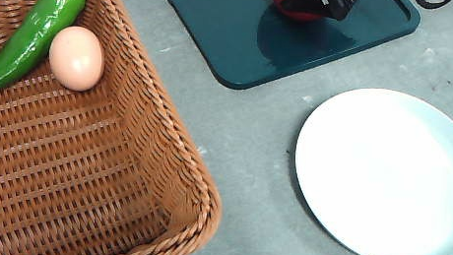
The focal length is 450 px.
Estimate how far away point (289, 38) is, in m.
0.49
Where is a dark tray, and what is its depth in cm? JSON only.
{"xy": [250, 45], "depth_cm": 47.1}
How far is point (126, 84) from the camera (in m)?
0.37
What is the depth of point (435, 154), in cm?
44.8
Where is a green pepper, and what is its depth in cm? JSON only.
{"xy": [60, 4], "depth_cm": 37.8}
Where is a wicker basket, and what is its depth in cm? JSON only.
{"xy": [87, 184], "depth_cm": 35.9}
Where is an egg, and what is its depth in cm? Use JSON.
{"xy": [75, 53], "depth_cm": 36.9}
